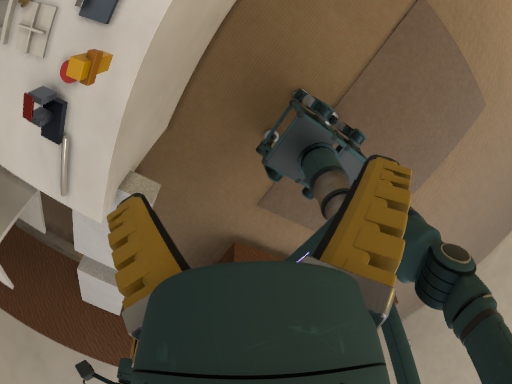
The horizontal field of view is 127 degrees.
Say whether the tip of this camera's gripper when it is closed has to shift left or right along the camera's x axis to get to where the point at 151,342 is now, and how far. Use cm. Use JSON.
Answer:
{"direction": "left", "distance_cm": 2.1}

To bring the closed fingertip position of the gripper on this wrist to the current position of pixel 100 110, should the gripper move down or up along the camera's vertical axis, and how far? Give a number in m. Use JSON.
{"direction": "up", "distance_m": 0.205}

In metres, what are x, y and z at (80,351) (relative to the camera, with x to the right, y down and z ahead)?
(-1.473, 1.339, 1.194)

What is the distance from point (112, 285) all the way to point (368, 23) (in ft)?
7.476

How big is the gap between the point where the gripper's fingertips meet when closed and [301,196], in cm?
167.0

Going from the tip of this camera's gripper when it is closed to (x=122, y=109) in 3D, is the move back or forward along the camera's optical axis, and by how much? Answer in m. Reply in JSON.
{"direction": "forward", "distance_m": 0.343}

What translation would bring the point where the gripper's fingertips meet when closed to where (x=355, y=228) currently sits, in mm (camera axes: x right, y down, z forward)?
(33, 9, -50)

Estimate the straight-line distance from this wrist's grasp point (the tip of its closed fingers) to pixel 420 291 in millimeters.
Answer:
438

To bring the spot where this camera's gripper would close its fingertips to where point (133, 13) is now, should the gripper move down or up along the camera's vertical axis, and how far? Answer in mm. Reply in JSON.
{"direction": "up", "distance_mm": 377}

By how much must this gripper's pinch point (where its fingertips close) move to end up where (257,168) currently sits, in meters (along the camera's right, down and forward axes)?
(0.011, -0.167, 1.487)

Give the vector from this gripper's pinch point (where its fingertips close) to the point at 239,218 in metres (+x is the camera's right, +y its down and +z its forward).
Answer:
(-0.136, 0.216, 1.770)

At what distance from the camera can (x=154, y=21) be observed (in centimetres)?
35.0

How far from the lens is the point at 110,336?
1470 mm

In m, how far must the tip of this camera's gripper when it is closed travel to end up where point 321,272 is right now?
0.075

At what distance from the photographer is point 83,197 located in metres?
0.612

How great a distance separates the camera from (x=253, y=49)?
1124mm

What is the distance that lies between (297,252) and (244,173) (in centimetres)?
106.3

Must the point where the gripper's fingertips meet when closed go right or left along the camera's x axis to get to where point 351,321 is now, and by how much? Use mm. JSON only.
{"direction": "right", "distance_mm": 20}

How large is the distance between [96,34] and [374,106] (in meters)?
1.518

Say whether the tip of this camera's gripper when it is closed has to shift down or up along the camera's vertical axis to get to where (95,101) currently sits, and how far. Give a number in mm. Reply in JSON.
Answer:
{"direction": "up", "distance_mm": 225}
